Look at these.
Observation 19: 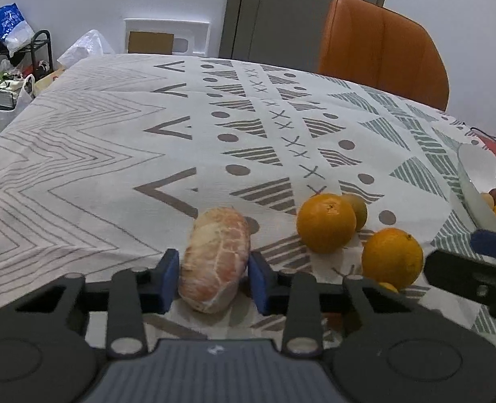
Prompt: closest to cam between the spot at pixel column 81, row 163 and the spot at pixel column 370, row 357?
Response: the spot at pixel column 370, row 357

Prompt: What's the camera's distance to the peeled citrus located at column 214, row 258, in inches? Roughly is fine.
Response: 5 in

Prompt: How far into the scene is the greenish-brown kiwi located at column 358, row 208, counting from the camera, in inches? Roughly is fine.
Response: 8 in

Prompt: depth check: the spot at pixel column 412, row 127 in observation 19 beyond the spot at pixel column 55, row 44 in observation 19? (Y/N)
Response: N

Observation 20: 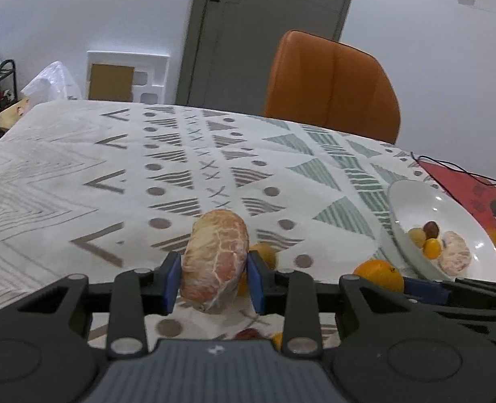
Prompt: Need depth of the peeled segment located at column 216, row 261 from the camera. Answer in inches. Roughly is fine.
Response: 5 in

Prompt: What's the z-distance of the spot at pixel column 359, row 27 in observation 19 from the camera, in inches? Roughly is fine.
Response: 25 in

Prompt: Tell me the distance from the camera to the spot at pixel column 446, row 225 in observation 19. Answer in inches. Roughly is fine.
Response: 10 in

